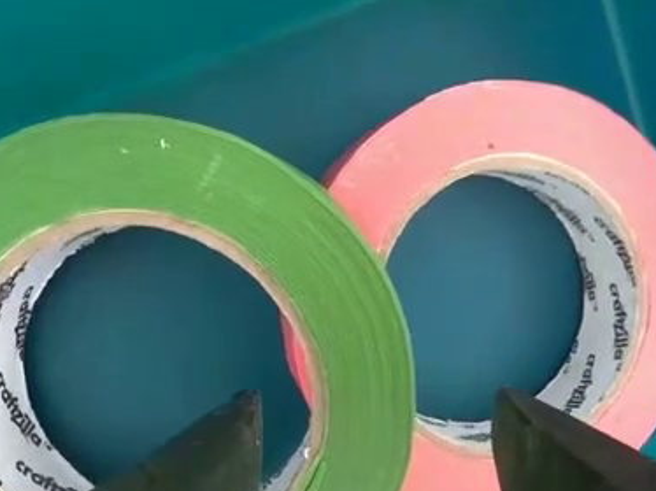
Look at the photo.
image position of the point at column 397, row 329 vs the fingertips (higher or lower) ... higher
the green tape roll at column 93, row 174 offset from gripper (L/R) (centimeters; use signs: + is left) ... 6
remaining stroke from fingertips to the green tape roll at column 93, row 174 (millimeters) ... 17
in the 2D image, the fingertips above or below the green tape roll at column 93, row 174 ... below
